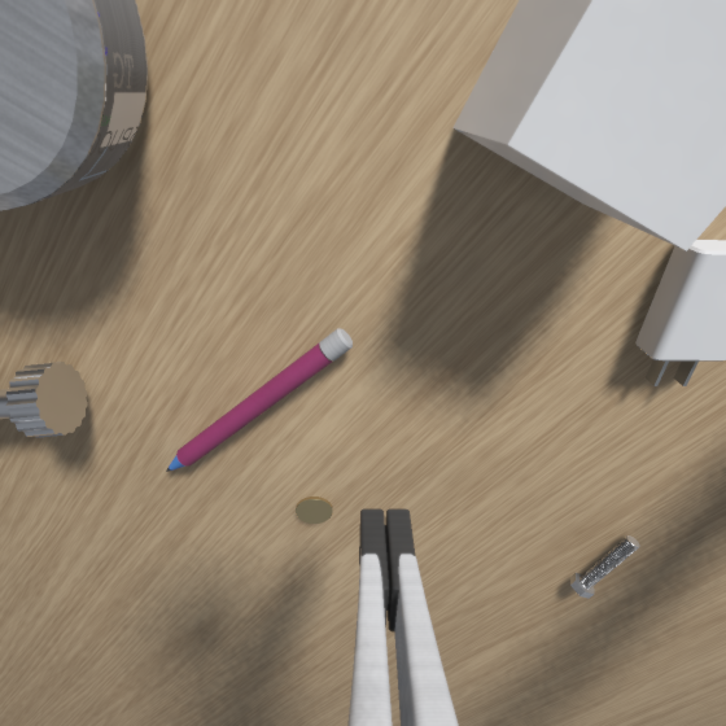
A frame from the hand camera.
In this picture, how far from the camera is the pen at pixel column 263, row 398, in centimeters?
18.1 cm
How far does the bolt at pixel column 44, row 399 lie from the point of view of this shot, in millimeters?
160 mm
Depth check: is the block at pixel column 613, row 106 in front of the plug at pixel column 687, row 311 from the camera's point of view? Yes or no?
yes
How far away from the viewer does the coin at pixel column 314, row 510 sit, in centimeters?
22.8 cm
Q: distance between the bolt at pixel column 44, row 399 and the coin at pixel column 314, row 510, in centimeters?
13.1 cm
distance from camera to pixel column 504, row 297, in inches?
6.7 in
